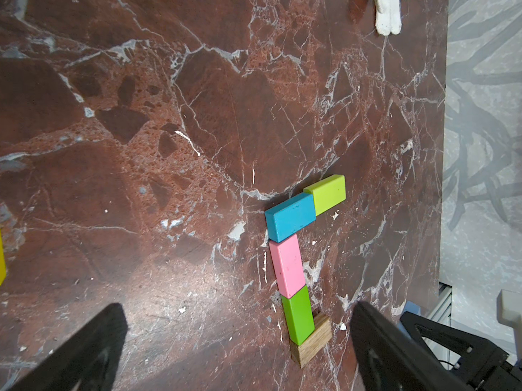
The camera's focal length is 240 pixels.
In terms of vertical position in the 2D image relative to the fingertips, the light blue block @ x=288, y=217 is further up.
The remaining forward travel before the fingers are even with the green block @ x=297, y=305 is 115 mm.
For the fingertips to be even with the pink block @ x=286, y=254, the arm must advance 126 mm.
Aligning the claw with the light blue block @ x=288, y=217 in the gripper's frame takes 51 mm right and 55 mm down.
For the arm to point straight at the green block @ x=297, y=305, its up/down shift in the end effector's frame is 148 mm down.
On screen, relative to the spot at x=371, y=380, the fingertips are higher.
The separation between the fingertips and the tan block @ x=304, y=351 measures 241 mm.
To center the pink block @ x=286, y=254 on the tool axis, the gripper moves 49 mm right and 88 mm down.
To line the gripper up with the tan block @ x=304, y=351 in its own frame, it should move 77 mm right and 205 mm down.
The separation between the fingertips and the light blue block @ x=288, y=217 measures 160 mm.
